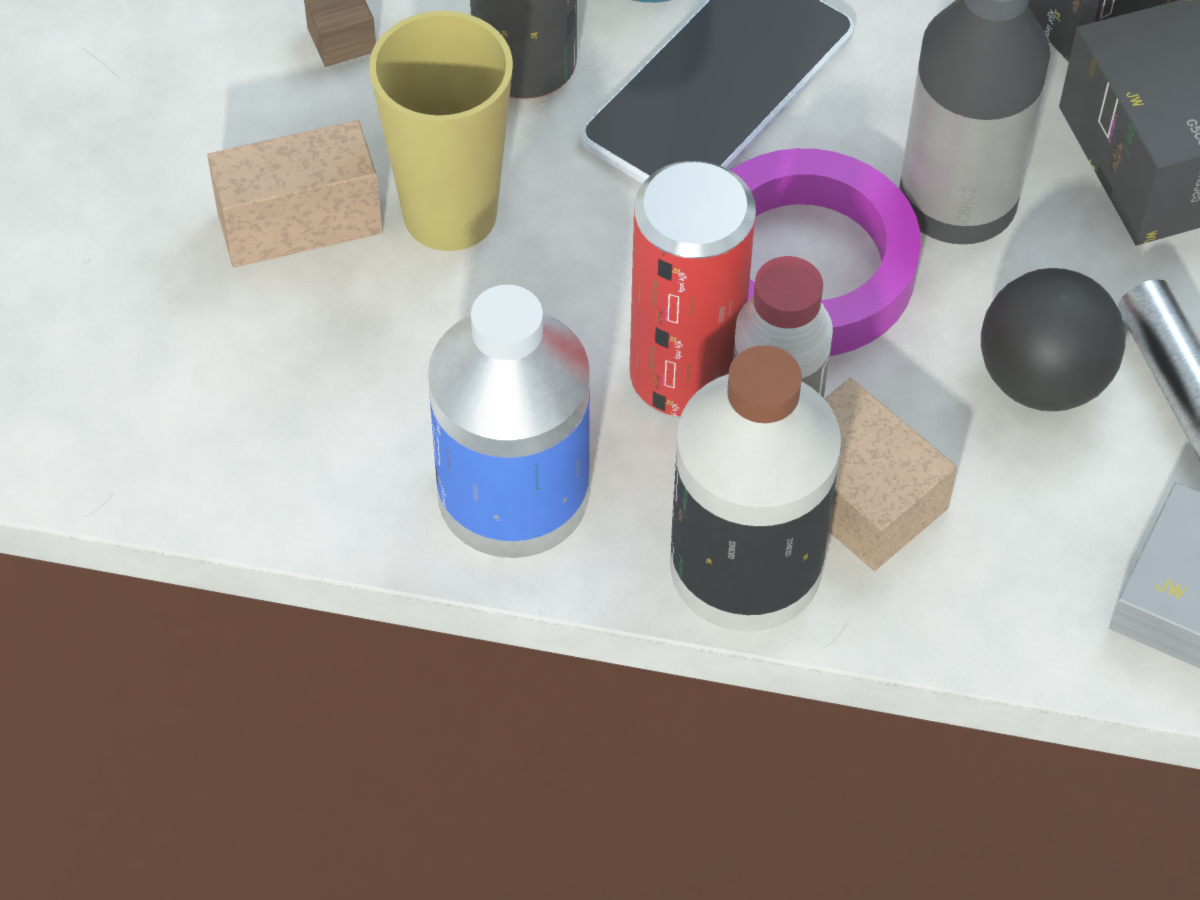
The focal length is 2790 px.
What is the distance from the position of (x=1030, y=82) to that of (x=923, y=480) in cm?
19.1

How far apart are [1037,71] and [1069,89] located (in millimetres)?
122

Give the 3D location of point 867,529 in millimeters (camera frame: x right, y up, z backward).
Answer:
(120, -36, -1247)

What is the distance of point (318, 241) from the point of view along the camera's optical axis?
1.36 metres

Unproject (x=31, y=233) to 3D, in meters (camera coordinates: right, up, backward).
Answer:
(-0.279, 0.106, -1.368)

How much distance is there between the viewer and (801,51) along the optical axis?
1424 millimetres

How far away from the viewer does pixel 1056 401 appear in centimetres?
128.1

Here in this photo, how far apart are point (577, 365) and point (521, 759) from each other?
1.07 m

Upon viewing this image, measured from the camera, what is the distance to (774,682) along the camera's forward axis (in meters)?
1.26

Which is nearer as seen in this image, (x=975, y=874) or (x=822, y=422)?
(x=822, y=422)

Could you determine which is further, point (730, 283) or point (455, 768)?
point (455, 768)

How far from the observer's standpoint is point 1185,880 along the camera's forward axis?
2.18 metres

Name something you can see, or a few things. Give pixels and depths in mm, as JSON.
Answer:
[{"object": "ball", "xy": [1053, 339], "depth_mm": 1264}, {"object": "box", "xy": [296, 193], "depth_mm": 1324}]

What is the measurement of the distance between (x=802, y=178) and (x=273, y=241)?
0.26 m

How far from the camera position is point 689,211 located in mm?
1210

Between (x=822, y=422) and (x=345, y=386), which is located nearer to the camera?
(x=822, y=422)

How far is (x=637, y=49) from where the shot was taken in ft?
4.71

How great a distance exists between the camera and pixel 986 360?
1.29 m
